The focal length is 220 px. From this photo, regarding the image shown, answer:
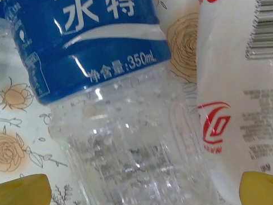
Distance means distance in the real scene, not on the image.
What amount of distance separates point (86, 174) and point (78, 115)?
0.129 ft

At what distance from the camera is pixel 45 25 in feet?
0.240

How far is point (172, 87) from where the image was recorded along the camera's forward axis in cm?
13.6

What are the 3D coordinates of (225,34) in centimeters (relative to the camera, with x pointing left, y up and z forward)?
(-4.3, 3.3, 10.5)

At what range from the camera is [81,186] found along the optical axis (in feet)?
0.483

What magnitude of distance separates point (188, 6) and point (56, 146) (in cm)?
12.0

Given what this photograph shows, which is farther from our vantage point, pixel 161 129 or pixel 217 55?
pixel 161 129

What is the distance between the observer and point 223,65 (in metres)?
0.109

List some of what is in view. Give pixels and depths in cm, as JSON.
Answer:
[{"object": "blue label", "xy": [96, 38], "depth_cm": 7.3}, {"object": "white-labelled bottle", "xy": [259, 78], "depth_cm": 10.9}]

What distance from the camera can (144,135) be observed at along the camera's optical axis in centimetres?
14.0

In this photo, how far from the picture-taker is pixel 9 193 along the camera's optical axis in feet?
0.244

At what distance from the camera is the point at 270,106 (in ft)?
0.369

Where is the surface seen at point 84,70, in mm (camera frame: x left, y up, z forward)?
(17, 11, 73)

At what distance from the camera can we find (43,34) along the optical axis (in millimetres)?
74

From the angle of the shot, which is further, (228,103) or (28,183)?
(228,103)

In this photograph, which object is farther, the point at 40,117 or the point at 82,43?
the point at 40,117

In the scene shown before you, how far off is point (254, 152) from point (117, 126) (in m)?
0.079

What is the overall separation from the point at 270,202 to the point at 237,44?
0.231ft
